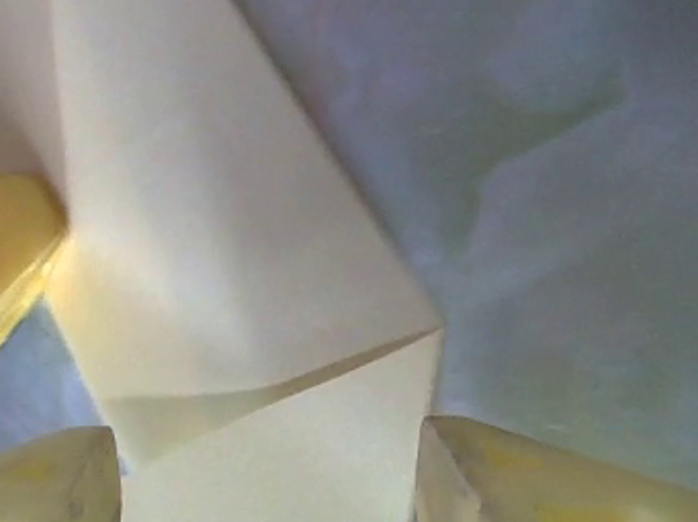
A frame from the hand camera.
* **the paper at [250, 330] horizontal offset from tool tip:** 2mm to the left
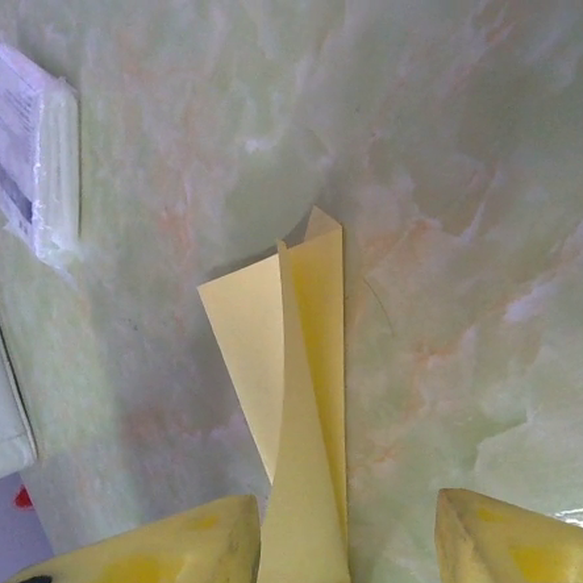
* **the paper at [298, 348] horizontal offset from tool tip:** 16mm to the left
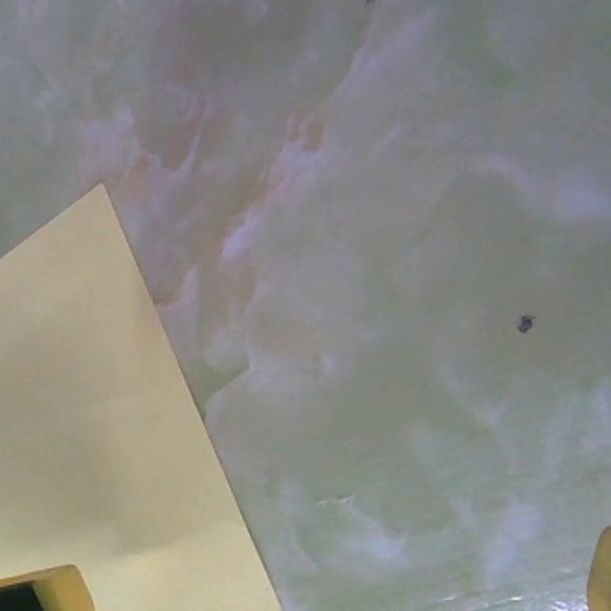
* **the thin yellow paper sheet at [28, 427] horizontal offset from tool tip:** 63mm to the left
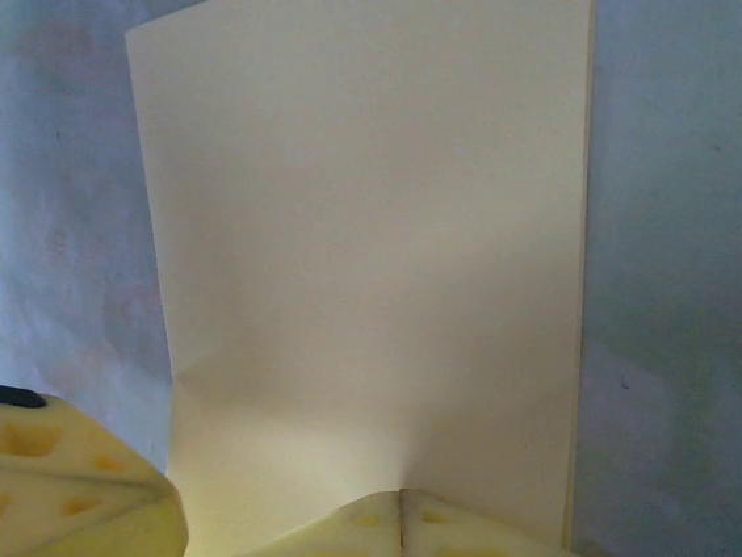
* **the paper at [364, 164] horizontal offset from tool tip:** 6mm to the left
